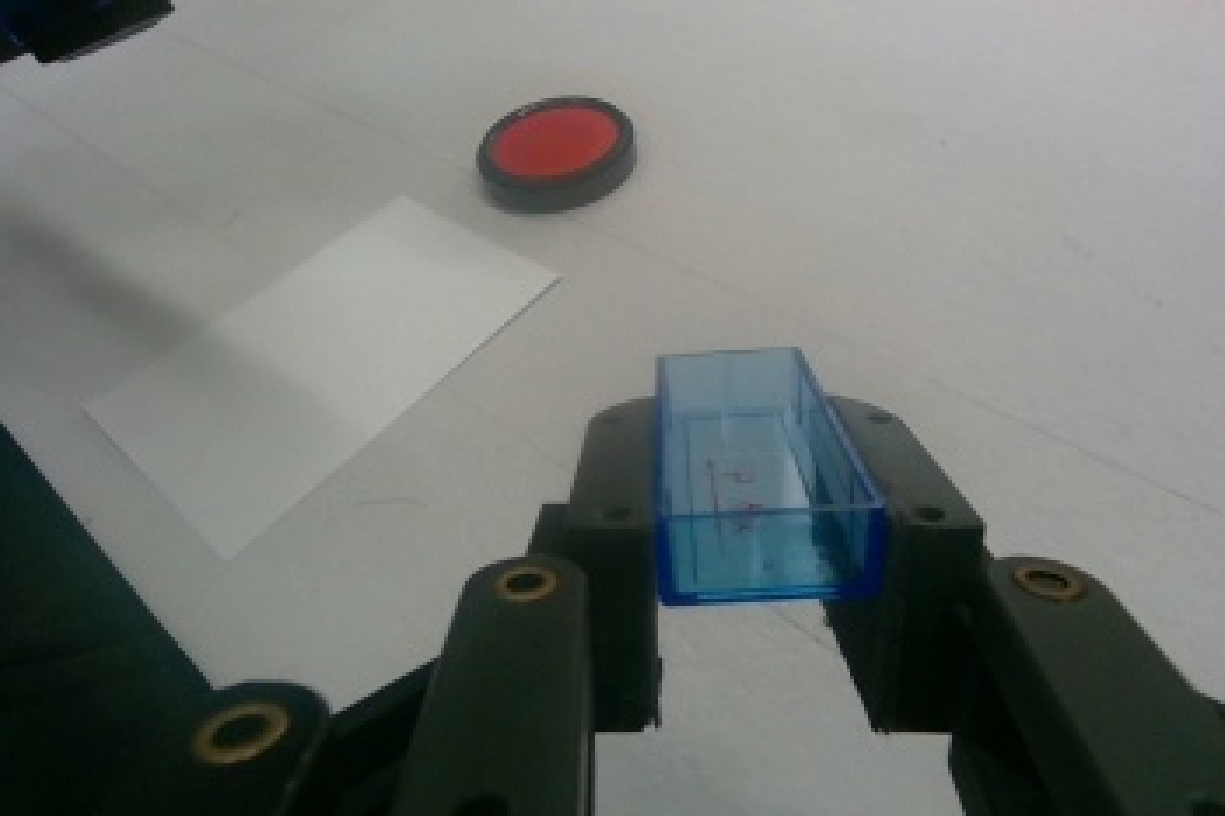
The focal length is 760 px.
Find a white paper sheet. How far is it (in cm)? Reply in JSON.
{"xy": [257, 408], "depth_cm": 26.6}
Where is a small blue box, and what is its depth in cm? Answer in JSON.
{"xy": [771, 523], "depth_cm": 7.9}
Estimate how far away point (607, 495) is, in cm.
8.2
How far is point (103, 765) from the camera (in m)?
0.193
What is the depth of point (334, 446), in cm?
25.1
